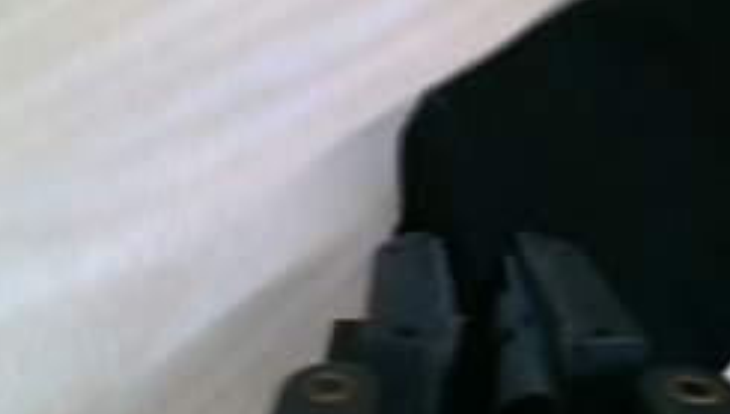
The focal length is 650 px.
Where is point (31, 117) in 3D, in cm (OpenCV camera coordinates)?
(-6.2, -1.6, 12.7)

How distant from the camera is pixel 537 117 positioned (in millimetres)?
134

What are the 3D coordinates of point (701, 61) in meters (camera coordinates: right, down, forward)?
(0.081, -0.035, 0.151)

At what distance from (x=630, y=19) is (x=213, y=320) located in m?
0.116

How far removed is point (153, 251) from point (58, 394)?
0.029 meters

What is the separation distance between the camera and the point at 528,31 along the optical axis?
0.475ft

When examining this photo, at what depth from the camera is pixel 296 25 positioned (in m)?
0.141

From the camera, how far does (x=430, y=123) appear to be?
126 millimetres

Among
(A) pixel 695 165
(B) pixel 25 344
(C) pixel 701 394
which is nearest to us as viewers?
(C) pixel 701 394

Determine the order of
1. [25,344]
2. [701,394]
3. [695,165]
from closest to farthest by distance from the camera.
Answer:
[701,394] → [25,344] → [695,165]

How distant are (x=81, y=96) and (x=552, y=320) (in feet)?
0.323

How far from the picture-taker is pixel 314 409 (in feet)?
0.218

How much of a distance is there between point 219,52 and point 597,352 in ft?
0.323

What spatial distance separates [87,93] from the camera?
0.426 feet

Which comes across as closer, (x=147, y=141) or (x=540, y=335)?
(x=540, y=335)

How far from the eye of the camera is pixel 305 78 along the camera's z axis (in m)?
0.137

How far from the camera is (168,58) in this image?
0.442 feet

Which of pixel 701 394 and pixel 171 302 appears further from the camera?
pixel 171 302

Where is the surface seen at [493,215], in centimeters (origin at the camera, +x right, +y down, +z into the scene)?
(2.3, 0.2, 11.6)

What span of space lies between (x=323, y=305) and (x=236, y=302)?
0.051 ft

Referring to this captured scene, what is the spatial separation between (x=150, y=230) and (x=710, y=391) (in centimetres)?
9.6

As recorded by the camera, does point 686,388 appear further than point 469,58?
No

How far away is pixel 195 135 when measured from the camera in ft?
0.426
